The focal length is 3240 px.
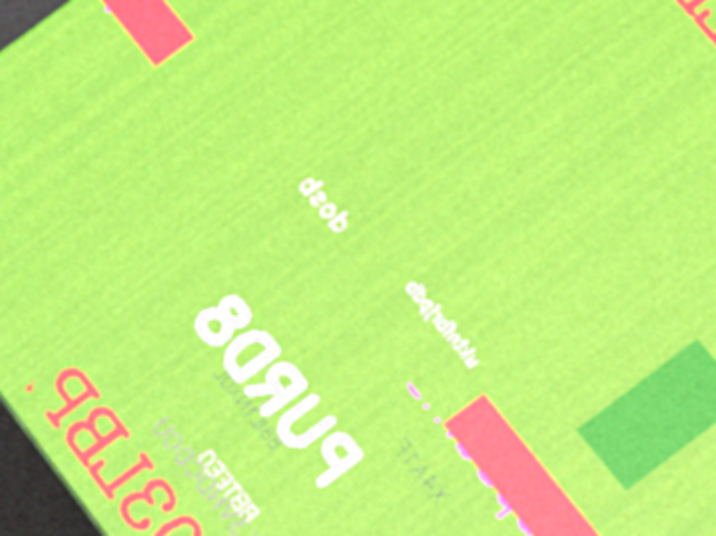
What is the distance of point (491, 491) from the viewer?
39.1 cm

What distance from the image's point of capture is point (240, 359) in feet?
1.311

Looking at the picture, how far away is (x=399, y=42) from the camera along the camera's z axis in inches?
16.18

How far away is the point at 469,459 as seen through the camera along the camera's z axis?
0.393 metres

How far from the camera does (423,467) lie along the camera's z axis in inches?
15.47

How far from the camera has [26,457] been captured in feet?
1.770
